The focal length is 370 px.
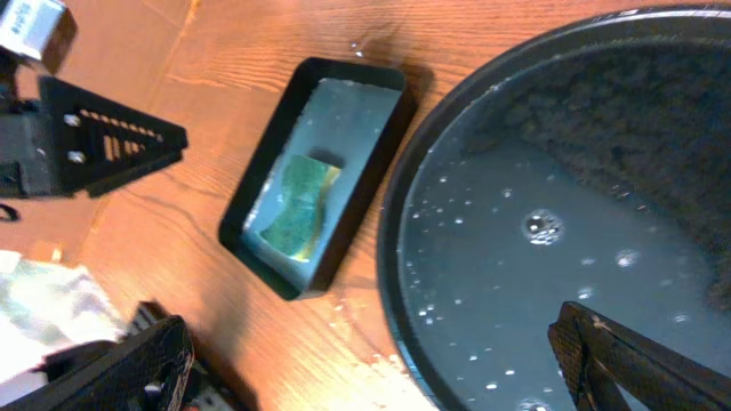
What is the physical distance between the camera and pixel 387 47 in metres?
0.455

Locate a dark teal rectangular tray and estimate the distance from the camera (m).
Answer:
[377,114], 0.429 m

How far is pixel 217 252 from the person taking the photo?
0.529m

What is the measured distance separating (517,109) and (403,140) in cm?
11.8

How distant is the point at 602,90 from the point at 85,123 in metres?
0.367

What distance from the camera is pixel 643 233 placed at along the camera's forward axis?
252mm

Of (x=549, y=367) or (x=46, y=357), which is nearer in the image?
(x=549, y=367)

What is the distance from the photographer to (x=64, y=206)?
0.782m

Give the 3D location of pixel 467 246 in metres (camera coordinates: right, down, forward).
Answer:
(0.091, 0.037, 0.321)

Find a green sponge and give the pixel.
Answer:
(299,206)

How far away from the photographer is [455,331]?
1.003 ft

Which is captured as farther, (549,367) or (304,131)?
(304,131)

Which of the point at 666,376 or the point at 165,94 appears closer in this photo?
the point at 666,376

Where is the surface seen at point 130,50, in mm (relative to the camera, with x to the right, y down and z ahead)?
(-512, -339, 812)

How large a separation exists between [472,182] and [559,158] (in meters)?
0.072

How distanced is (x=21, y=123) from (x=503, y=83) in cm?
35.2

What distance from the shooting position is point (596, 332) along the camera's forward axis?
7.9cm

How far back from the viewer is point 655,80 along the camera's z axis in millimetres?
273

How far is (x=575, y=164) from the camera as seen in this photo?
289mm
